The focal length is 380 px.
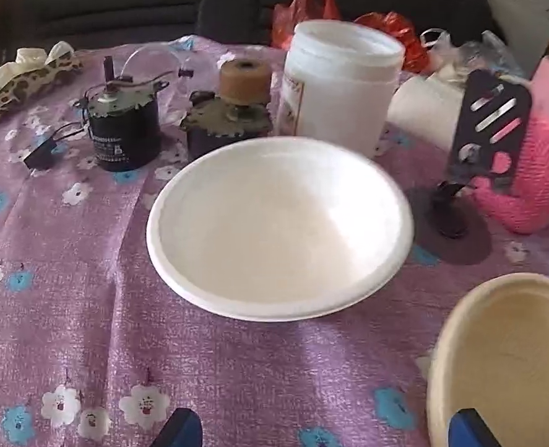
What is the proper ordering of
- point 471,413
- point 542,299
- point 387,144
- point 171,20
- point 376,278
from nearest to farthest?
point 471,413, point 376,278, point 542,299, point 387,144, point 171,20

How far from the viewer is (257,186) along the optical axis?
0.770 ft

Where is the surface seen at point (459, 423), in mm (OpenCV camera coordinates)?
(53, 56, 89)

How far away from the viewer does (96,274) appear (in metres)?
0.217

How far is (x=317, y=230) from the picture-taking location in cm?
23.5

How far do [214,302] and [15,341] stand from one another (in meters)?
0.139

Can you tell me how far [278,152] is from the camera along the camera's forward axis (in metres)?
0.237

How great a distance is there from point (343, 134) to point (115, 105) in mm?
173

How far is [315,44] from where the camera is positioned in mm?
240

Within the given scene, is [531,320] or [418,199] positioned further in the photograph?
[418,199]

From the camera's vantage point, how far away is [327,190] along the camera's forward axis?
0.761 ft

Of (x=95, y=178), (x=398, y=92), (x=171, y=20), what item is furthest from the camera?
(x=171, y=20)

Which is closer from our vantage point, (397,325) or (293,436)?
(293,436)

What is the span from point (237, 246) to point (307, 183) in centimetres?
5.8

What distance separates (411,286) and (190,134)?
179 mm

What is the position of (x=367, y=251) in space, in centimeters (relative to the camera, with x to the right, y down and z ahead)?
(4.8, 1.4, 19.5)

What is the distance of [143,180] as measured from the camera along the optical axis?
11.23 inches

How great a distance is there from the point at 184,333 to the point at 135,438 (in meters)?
0.062

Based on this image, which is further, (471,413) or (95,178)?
(95,178)

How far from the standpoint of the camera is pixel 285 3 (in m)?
1.102

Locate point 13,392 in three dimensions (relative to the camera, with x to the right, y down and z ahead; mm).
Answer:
(-150, 81, 161)

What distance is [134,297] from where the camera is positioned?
0.206m

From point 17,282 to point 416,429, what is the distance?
258 millimetres
